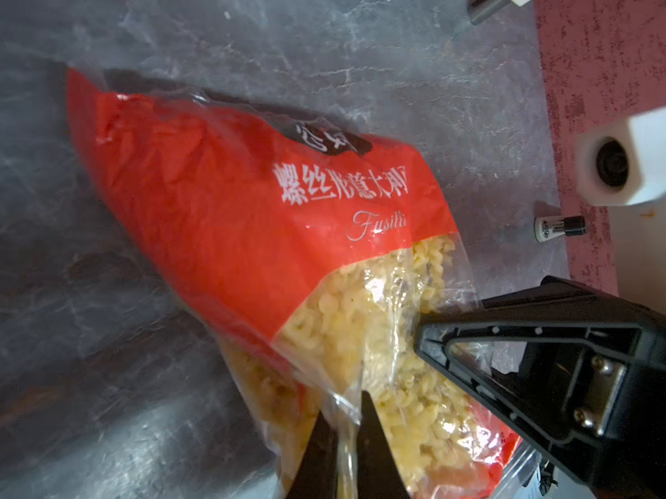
- ok so the spot at pixel (x=476, y=408) and the spot at pixel (x=186, y=172), which one is further away from the camera in this shot
- the spot at pixel (x=476, y=408)
- ok so the spot at pixel (x=336, y=183) and the spot at pixel (x=473, y=136), which one is further away from the camera in this shot
- the spot at pixel (x=473, y=136)
- ok so the spot at pixel (x=160, y=292) and the spot at pixel (x=262, y=220), which one is further away from the camera in this shot
- the spot at pixel (x=160, y=292)
- Camera-to-spot at pixel (x=656, y=357) range in cm? Round it.
- 9 centimetres
